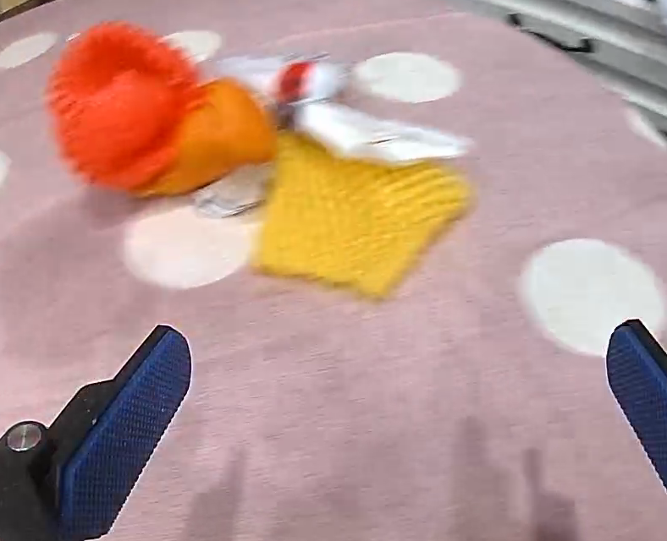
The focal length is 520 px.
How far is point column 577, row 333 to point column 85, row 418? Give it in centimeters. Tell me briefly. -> Measured point to point, point column 577, row 333 and point column 85, row 418 are 19.0 cm apart.
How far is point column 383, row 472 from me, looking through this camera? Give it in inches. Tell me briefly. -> Point column 383, row 472 appears at a camera distance of 6.9 in.
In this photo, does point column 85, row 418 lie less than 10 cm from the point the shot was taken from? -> yes
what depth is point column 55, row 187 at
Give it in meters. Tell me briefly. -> Point column 55, row 187 appears at a camera distance of 0.279 m.
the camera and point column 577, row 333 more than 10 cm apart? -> yes
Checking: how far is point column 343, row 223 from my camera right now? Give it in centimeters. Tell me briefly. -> The distance from the camera to point column 343, row 223 is 23.2 cm.
